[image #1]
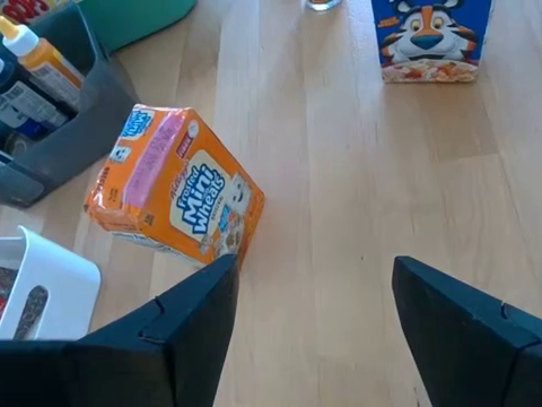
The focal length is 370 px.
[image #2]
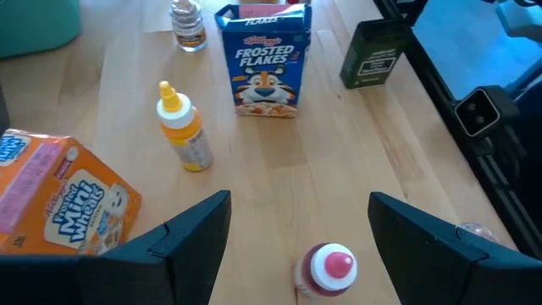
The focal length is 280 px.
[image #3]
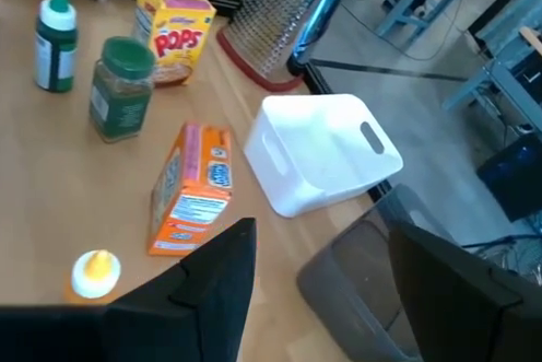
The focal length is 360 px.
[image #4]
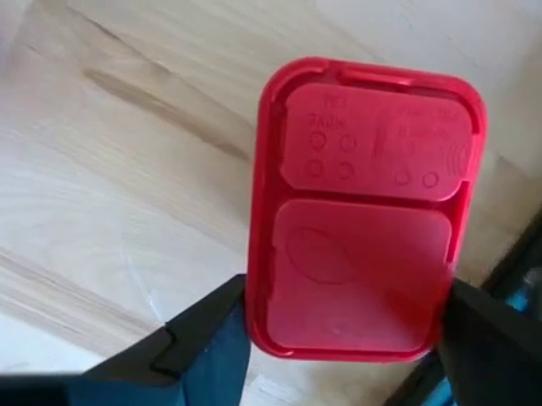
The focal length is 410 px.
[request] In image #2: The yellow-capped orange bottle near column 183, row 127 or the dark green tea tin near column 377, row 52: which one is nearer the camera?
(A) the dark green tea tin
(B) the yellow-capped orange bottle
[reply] B
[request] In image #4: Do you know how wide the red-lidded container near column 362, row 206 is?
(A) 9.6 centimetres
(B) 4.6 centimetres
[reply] B
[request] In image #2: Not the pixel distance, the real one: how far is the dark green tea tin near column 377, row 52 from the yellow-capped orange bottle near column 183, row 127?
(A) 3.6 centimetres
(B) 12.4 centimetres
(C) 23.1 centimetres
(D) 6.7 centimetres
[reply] C
